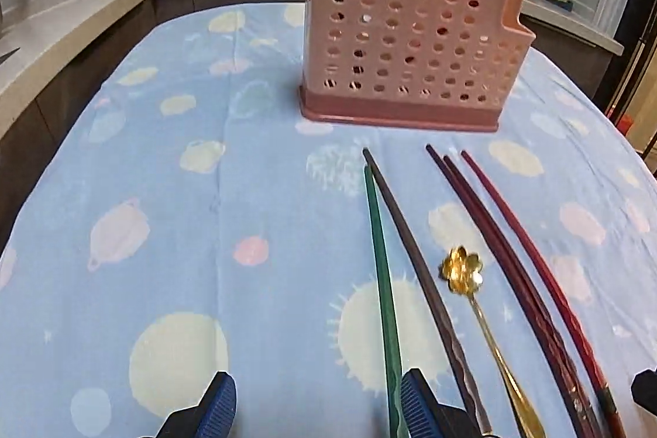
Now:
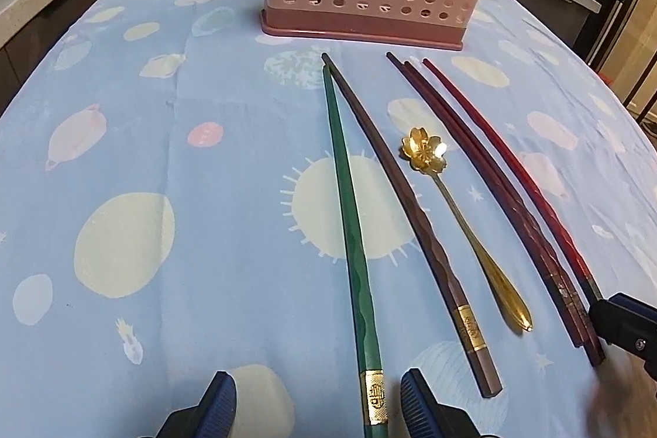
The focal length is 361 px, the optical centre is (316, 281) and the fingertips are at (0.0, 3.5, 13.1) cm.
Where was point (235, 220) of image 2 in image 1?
[285, 351]
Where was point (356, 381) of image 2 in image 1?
out of view
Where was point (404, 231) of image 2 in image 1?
[440, 361]
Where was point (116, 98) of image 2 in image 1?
[156, 190]
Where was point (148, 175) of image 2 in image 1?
[197, 292]
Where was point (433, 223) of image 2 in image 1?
[466, 350]
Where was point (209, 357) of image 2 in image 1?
out of view
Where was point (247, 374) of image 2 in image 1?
out of view
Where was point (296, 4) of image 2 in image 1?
[336, 90]
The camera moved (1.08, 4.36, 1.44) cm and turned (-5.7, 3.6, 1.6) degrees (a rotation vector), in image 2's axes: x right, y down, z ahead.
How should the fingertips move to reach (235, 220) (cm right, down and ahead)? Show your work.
In image 1: (285, 351)
Lens distortion: small
Corrected for the turn = (285, 351) rotated by (5.7, -3.6, -1.6) degrees = (264, 316)
Parallax in y = 316 - 220 = 96 px
Pixels from centre = 316 - 281 = 35 px
Depth = (focal length · move down - pixels from centre · move ahead) / parallax = (361 · 4.36 - 35 · 1.44) / 96 = (1573.96 - 50.4) / 96 = 1523.56 / 96 = 15.9 cm
Right of the camera = (x - centre x) · depth / focal length = (235 - 316) · 15.9 / 361 = -3.6 cm
Down from the camera = (y - centre y) · depth / focal length = (220 - 281) · 15.9 / 361 = -2.7 cm
Offset = (right, down, depth) - fingertips = (-3.6, -2.7, 15.9) - (0.0, 3.5, 13.1) = (-3.6, -6.2, 2.8) cm
Between the fingers? no
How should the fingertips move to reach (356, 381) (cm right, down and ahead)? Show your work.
In image 1: out of view, so can't triangulate
Depth ≈ 12.8 cm
Right of the camera = (x - centre x) · depth / focal length = (356 - 316) · 12.8 / 361 = 1.4 cm
Down from the camera = (y - centre y) · depth / focal length = (381 - 281) · 12.8 / 361 = 3.5 cm
Offset = (right, down, depth) - fingertips = (1.4, 3.5, 12.8) - (0.0, 3.5, 13.1) = (1.4, 0.0, -0.3) cm
Between the fingers? yes
